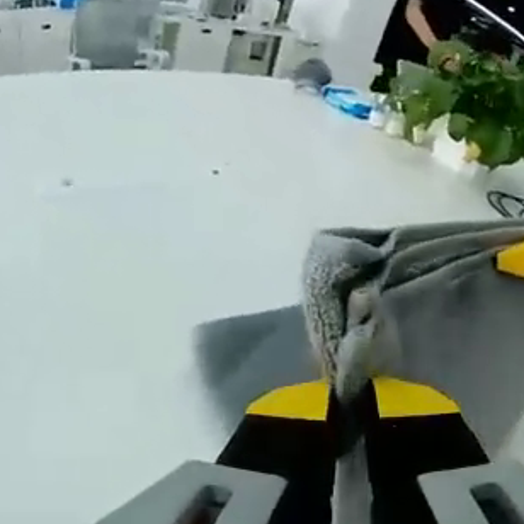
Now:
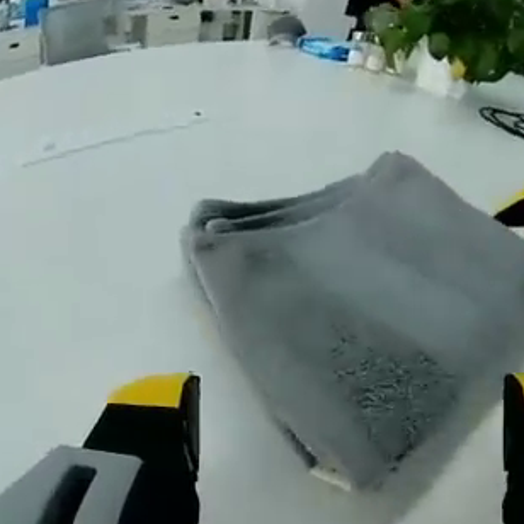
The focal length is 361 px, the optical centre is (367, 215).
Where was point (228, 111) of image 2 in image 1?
[247, 171]
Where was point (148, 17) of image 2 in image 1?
[181, 26]
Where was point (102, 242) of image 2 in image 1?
[121, 307]
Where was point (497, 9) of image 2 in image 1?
[519, 96]
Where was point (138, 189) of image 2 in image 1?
[156, 253]
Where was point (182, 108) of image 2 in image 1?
[203, 159]
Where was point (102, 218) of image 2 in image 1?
[121, 280]
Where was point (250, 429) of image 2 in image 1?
hidden
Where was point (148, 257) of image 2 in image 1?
[165, 333]
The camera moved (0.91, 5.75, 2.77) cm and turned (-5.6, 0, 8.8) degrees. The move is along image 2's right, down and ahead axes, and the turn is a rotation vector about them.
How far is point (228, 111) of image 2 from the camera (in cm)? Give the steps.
Same point in image 1: (247, 171)
Lens distortion: too large to triangulate
Estimated depth ≈ 44.1 cm
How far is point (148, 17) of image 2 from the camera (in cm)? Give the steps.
Same point in image 1: (181, 26)
Lens distortion: too large to triangulate
Estimated depth ≈ 187.9 cm
